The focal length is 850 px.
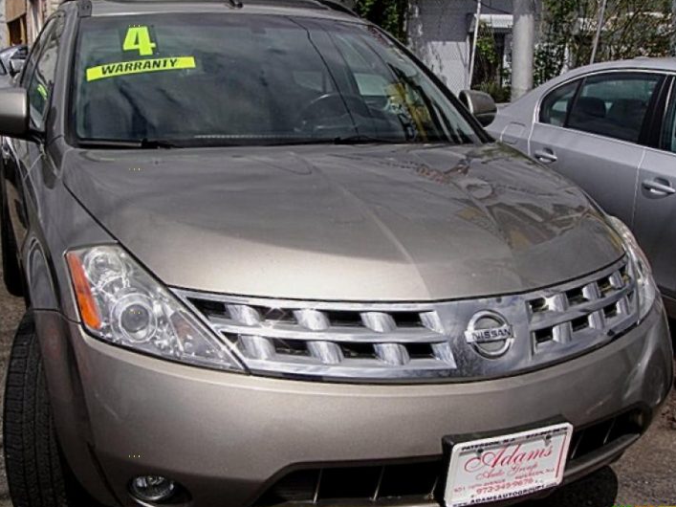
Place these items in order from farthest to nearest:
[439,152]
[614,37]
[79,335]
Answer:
[614,37] > [439,152] > [79,335]

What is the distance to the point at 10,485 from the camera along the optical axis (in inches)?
89.4

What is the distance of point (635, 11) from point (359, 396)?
10.1 m

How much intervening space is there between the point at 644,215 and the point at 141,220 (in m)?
2.86

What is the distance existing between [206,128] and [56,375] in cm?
119

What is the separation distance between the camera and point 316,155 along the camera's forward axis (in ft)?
9.08

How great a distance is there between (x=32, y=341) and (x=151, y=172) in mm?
586

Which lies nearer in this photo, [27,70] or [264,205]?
[264,205]

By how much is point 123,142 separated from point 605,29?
9494 millimetres

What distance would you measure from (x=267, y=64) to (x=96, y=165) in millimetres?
941

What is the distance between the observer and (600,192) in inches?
176

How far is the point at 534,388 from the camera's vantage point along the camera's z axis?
6.58 ft

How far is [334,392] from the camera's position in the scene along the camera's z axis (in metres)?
1.86

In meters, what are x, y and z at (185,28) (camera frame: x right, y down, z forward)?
(-0.59, -0.87, 3.31)

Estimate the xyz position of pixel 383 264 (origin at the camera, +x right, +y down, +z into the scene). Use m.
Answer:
(0.11, 0.03, 2.02)

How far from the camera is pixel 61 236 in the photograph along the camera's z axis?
220 centimetres

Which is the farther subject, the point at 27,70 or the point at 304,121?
the point at 27,70

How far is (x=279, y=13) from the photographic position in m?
3.63

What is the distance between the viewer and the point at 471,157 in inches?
116

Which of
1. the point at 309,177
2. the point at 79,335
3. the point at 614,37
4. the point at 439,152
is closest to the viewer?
the point at 79,335

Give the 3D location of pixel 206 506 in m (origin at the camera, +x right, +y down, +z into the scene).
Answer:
(-0.29, 0.56, 1.89)

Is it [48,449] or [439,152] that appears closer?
[48,449]

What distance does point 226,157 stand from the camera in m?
2.68
